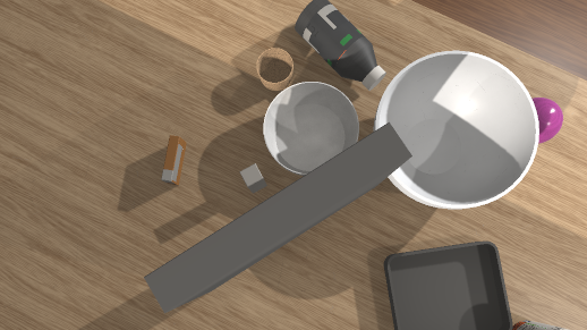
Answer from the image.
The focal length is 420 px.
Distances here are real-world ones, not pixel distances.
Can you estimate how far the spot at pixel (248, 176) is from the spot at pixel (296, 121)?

4.5 inches.

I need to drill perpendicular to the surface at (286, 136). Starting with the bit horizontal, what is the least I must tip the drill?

90 degrees.

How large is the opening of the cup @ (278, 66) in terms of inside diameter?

1.8 inches.

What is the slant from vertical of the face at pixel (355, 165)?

90 degrees.

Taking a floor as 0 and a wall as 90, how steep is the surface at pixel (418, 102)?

42 degrees.

